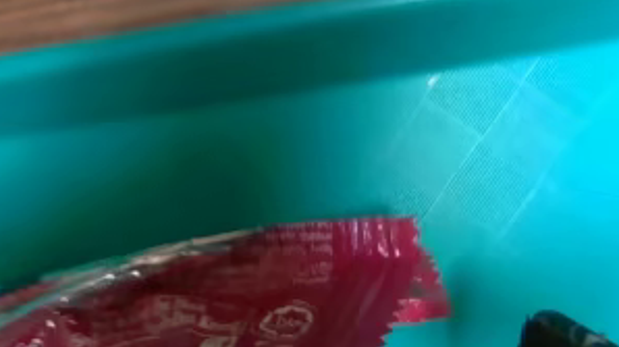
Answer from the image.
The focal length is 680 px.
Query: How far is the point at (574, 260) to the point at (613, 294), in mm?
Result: 9 mm.
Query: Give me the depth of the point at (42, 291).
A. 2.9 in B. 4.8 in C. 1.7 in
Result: B
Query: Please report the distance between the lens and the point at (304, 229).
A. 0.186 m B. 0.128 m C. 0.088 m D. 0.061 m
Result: B
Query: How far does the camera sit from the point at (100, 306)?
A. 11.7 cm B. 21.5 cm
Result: A
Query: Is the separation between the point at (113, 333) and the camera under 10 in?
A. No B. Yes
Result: B
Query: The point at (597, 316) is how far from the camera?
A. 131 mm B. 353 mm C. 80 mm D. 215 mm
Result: A
